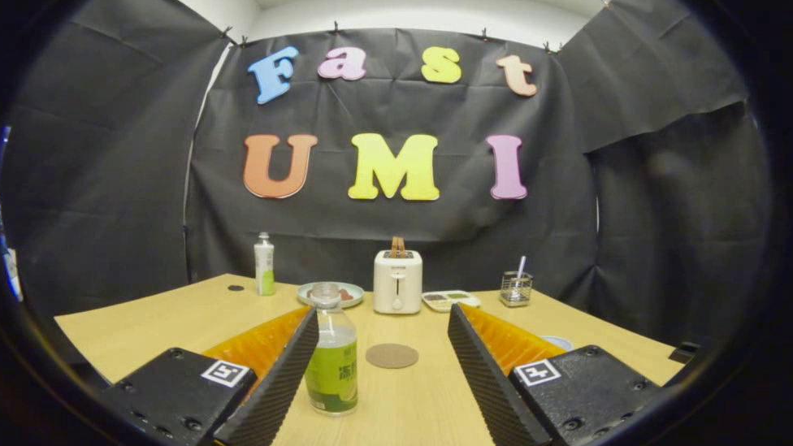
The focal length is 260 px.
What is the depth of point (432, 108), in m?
1.015
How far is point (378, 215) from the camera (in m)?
0.943
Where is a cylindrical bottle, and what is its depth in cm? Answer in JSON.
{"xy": [331, 374], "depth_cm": 19.3}
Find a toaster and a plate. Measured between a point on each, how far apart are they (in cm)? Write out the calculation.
Toaster: at (396, 270), depth ≈ 60.7 cm
Plate: at (352, 289), depth ≈ 76.5 cm
Offset across the image ≈ 17.6 cm
Depth offset = 76.5 - 60.7 = 15.8 cm
Distance = √(offset across the image² + depth offset²) = √(17.6² + 15.8²) = 23.7 cm
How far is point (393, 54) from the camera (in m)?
1.036
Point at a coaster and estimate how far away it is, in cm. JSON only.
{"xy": [388, 354], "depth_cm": 38.4}
